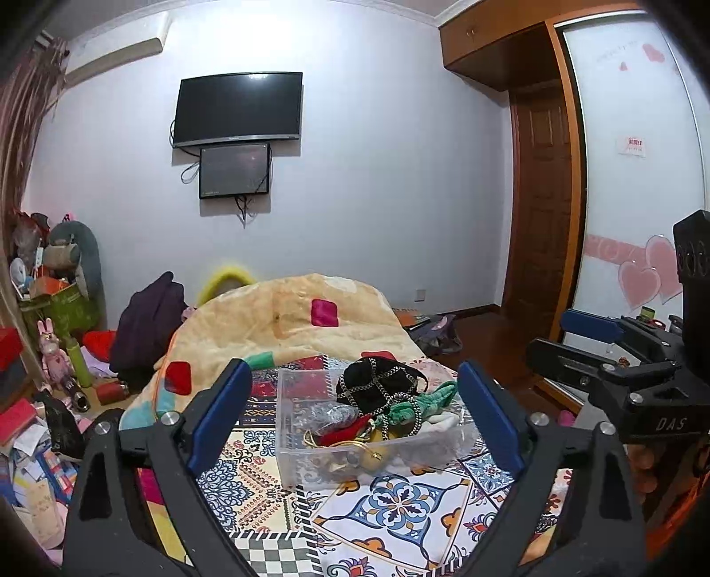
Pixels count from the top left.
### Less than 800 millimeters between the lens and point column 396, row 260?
No.

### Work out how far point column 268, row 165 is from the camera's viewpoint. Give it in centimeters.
131.5 centimeters.

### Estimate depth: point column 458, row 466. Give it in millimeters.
287 millimeters.

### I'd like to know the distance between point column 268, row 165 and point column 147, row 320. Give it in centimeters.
101.4 centimeters.

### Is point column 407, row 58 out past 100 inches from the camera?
No.

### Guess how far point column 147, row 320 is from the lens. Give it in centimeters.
66.5 centimeters.

